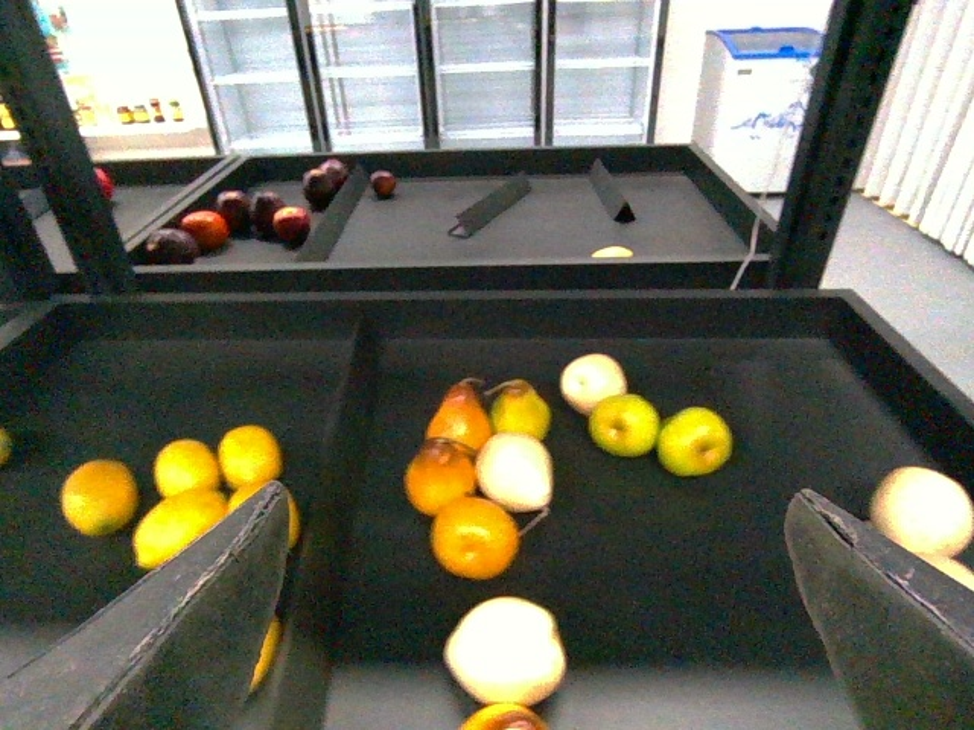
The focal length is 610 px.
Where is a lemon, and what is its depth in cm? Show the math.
Location: (99, 493)
Endpoints: (99, 460), (99, 536)
Span in pixels = 536 - 460 = 76 px
Real span ≈ 7.9 cm
Distance = focal length × real span / span in pixels = 610 × 7.9 / 76 = 63.4 cm
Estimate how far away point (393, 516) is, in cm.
63.6
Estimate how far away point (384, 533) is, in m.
0.616
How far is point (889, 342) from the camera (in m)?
0.780
